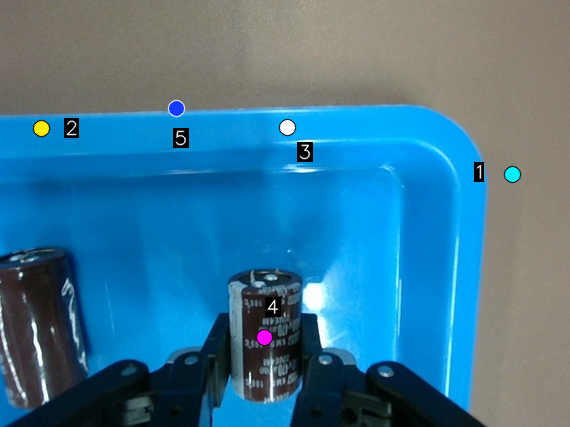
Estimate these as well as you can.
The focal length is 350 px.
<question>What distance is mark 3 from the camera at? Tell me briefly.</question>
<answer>In camera coordinates, mark 3 has a depth of 12.7 cm.</answer>
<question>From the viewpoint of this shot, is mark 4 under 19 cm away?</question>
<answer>yep</answer>
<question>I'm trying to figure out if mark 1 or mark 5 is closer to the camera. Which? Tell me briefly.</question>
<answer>Of mark 1 and mark 5, the lower depth value goes to mark 5.</answer>
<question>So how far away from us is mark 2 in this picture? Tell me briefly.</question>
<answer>In camera coordinates, mark 2 has a depth of 11.8 cm.</answer>
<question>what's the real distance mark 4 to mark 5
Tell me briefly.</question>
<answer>Taking depth into account, mark 4 and mark 5 are 10.3 cm apart.</answer>
